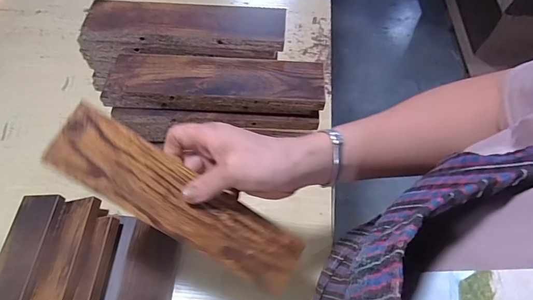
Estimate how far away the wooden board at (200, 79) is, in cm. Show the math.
Edges: (107, 79), (324, 89)
Actual span ≈ 26.0 cm
Span in the image = √((324 − 107)² + (89 − 79)²) = 217 px
Focal length ≈ 360 px
Depth = focal length × actual span / span in the image = 360 × 26.0 / 217 = 43.1 cm
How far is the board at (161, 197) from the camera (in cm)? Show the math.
Edges: (60, 128), (292, 271)
Actual span ≈ 24.7 cm
Span in the image = √((292 − 60)² + (271 − 128)²) = 273 px
Depth = focal length × actual span / span in the image = 360 × 24.7 / 273 = 32.6 cm
